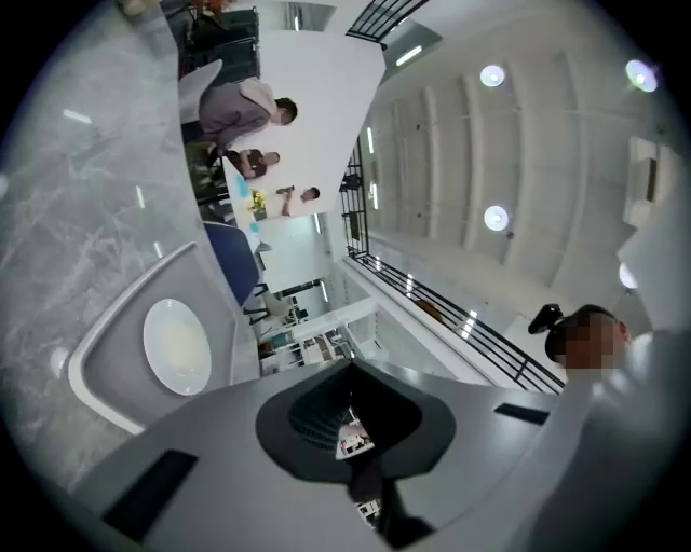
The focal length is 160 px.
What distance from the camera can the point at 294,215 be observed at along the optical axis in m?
2.591

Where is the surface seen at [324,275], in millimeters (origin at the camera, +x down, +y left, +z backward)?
(-87, 859, -6017)

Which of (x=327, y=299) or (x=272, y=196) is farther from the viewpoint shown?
(x=327, y=299)

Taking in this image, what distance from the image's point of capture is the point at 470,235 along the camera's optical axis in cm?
417.1

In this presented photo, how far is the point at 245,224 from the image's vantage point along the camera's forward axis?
111.2 centimetres

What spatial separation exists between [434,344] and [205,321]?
254.5cm

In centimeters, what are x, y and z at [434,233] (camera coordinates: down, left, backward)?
(-158.9, -309.6, -532.9)

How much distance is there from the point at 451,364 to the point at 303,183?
3477 mm

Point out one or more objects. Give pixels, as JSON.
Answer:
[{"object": "plate", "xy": [176, 346]}]

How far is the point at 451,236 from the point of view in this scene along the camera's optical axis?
4.758 meters

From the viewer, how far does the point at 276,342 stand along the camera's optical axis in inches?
89.04

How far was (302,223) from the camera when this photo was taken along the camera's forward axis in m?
4.965

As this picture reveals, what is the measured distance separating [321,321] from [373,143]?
21.768 feet

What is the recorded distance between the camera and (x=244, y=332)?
1.735ft

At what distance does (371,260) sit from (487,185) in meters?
4.069

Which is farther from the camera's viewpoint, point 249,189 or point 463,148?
point 463,148

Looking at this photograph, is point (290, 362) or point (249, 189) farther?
point (290, 362)

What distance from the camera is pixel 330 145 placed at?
2.346 m
